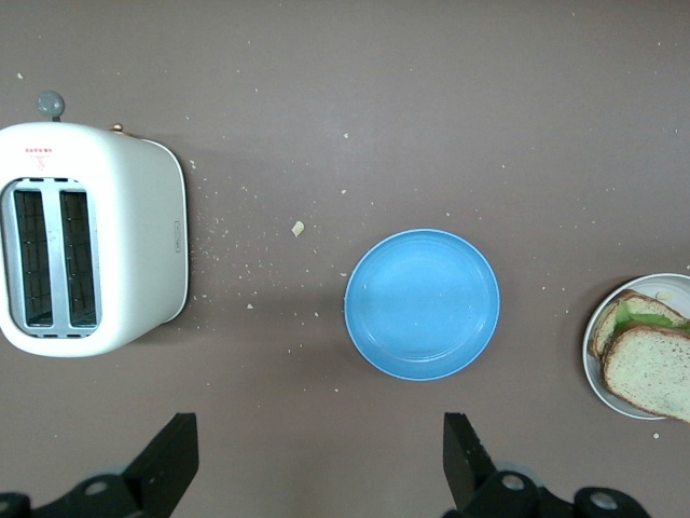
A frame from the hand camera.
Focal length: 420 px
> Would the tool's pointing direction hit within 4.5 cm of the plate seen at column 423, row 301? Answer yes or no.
no
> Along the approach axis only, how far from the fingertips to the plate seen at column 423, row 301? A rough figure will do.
~39 cm
